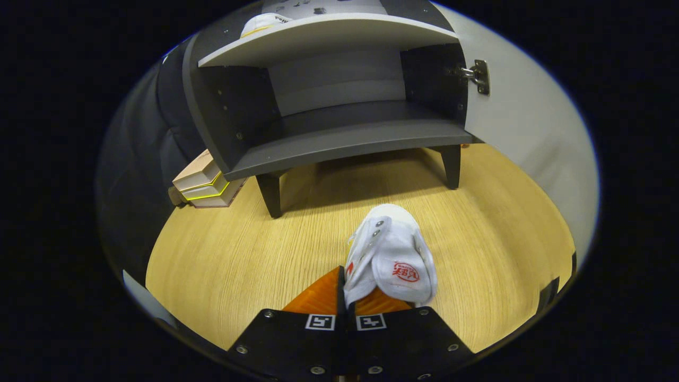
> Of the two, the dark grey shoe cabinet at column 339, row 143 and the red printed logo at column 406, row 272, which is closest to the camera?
red printed logo
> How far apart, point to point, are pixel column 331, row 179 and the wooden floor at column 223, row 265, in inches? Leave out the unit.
10.6
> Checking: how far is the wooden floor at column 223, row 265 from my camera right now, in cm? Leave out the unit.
21.6
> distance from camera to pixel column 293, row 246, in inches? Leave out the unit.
9.0
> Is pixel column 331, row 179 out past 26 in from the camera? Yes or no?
No.
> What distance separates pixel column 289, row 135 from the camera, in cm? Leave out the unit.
23.5
